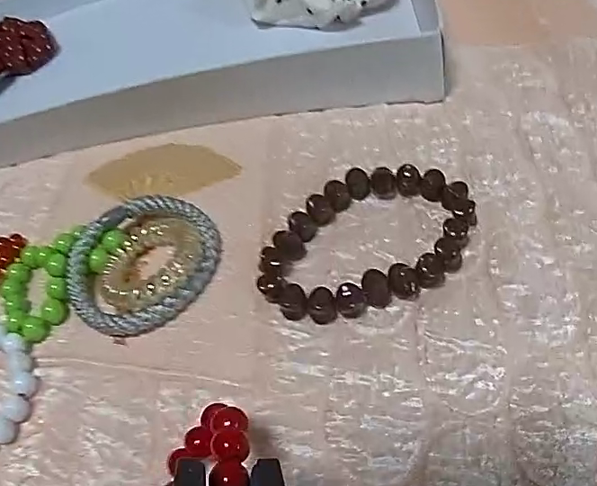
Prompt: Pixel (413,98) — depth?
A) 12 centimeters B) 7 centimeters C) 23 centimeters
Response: C)

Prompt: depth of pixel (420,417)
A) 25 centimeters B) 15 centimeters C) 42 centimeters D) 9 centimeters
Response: B)

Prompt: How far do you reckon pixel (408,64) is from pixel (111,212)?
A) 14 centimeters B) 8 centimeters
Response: A)

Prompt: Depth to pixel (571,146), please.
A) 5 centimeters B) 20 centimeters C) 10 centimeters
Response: B)

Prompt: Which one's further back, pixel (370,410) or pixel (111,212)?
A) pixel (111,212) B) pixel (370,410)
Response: A)

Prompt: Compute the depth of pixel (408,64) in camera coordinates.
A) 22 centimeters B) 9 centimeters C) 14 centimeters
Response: A)

